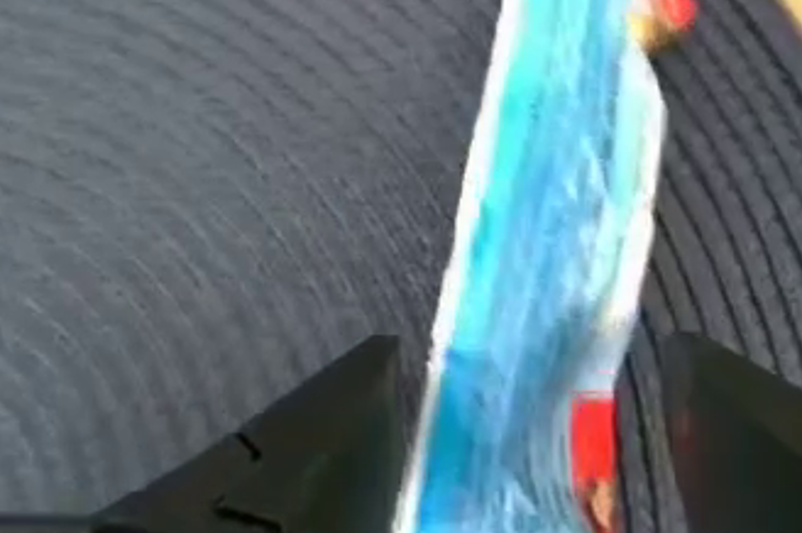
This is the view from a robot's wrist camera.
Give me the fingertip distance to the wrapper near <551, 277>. 13 mm
